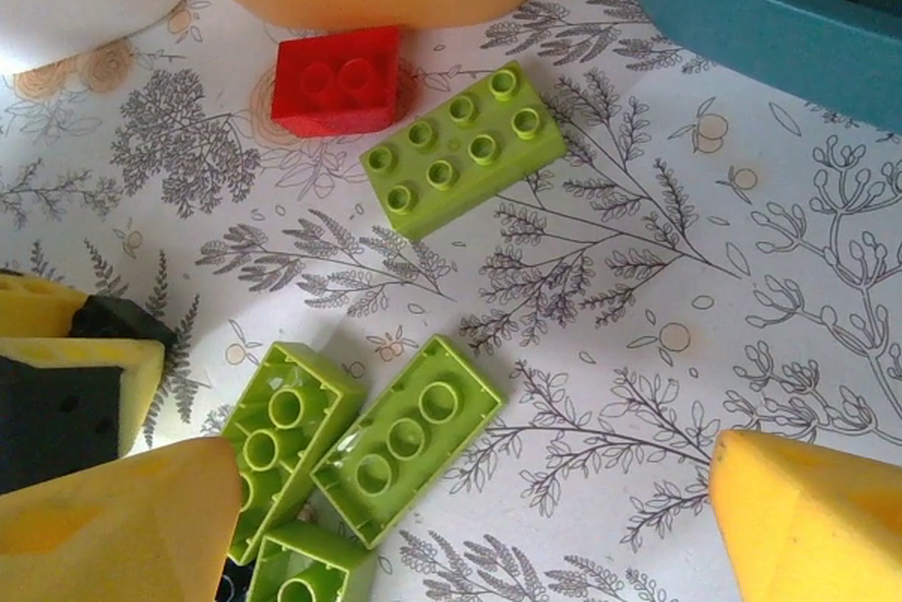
- If the lime-green lego at pixel column 438, row 403 were shoved sideways into the lime-green brick at pixel column 302, row 400, which side of the lime-green lego at pixel column 438, row 403 would take the hit, left or right, as the camera sees it?
- left
- Were the wrist camera rolled upside down about its lens axis, would the lime-green brick at pixel column 302, row 400 show up to the left or right of the lime-green lego at pixel column 438, row 403?
- right
